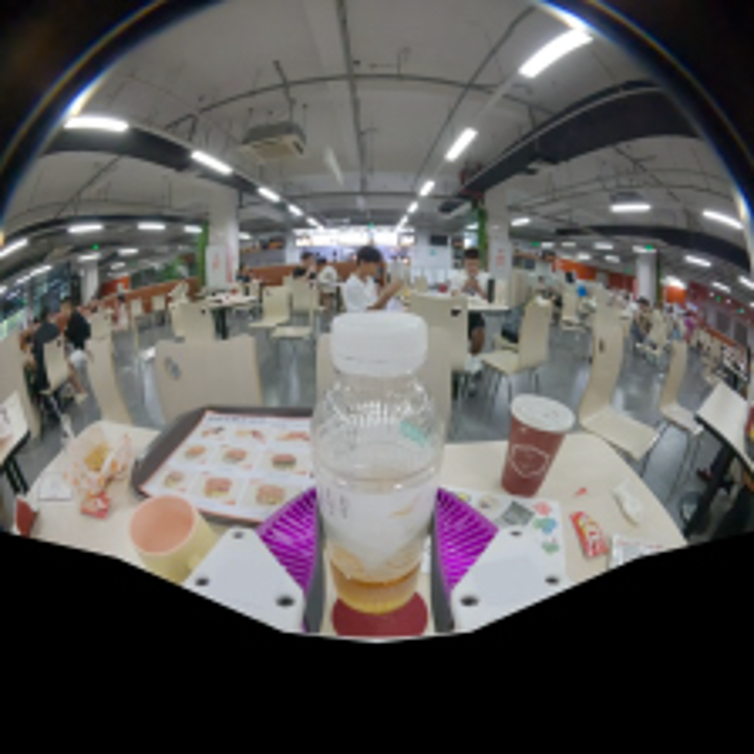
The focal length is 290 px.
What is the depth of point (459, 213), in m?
6.994
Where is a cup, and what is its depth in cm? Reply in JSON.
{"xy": [536, 425], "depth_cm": 30.3}
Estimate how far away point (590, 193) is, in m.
3.849
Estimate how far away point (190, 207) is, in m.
5.489
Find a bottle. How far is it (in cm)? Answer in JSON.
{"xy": [378, 435], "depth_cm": 9.6}
